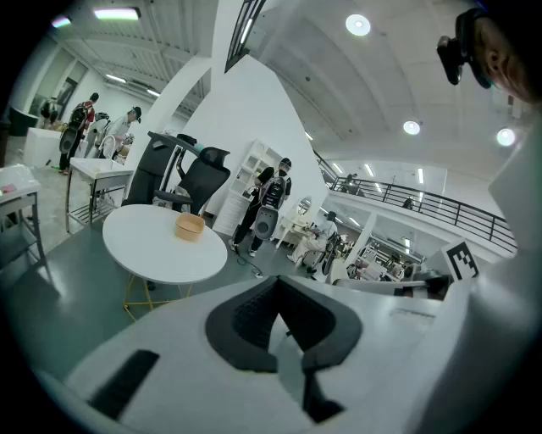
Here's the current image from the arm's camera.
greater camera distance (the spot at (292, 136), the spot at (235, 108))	the spot at (292, 136)
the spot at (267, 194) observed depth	5.5 feet
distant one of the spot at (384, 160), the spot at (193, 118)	the spot at (384, 160)
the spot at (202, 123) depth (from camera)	6.4 feet
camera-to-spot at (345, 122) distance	14.5 feet
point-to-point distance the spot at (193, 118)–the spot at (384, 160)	20.6 feet
